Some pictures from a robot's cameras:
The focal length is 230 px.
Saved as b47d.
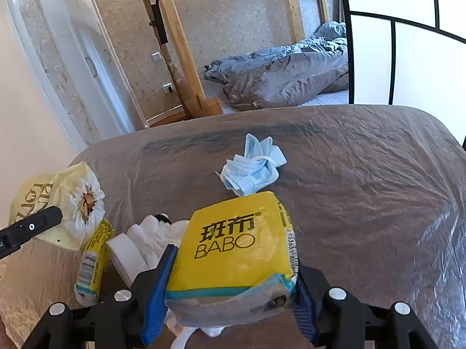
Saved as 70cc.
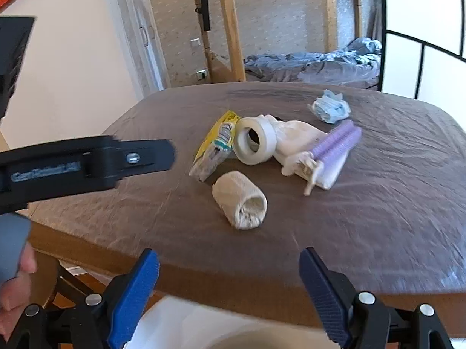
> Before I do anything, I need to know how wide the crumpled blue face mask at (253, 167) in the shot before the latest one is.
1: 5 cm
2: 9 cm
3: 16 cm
1: 5 cm
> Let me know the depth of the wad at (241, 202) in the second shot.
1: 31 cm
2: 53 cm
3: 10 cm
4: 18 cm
4: 18 cm
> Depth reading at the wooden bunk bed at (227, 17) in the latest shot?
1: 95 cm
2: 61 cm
1: 95 cm
